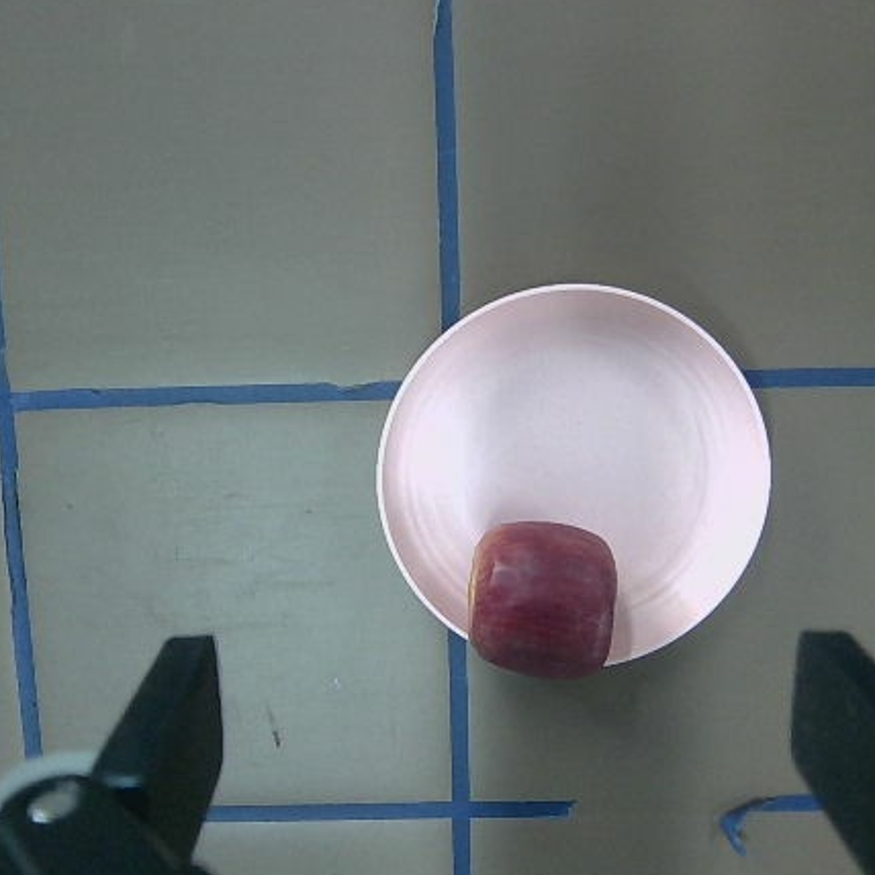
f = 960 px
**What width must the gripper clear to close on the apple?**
69mm

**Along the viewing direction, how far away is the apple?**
438mm

